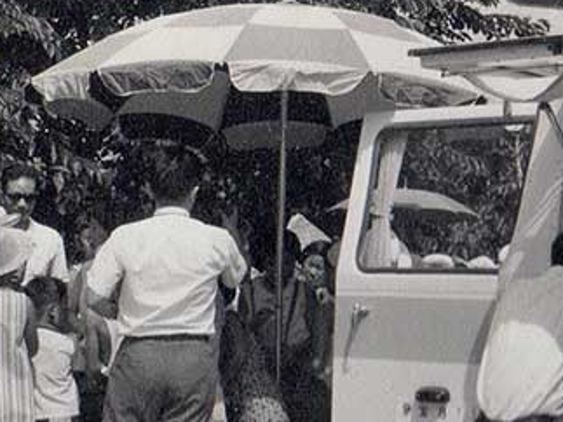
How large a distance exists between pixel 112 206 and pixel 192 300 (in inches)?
132

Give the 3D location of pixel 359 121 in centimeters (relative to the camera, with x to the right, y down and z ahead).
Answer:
(40, -46, 760)

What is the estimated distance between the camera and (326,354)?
6.00 metres

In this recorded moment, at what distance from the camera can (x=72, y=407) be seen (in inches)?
232

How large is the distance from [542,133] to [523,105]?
0.19 meters

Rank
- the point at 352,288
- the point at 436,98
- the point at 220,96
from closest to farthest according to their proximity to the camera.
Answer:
the point at 352,288, the point at 436,98, the point at 220,96

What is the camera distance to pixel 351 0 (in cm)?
892

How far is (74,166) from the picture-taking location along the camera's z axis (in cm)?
820

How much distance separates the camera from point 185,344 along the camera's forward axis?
517cm

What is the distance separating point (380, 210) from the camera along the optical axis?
5125 mm

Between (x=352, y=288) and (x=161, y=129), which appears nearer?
(x=352, y=288)

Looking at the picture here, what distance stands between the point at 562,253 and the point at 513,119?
2.23 ft

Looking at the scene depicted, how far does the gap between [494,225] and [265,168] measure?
3.88 meters

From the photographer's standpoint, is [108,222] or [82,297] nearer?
[82,297]

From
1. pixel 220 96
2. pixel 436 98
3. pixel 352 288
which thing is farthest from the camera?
pixel 220 96

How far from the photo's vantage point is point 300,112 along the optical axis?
24.2 feet

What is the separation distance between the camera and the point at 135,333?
16.9ft

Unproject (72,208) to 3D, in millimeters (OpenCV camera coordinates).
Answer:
(-1182, -15, 8355)

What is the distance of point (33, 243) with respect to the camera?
232 inches

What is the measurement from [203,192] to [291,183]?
2.92 ft

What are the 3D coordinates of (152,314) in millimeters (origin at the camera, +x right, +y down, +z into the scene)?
(-449, 361, 5146)

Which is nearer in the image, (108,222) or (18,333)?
(18,333)

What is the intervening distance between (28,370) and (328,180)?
3.53 meters
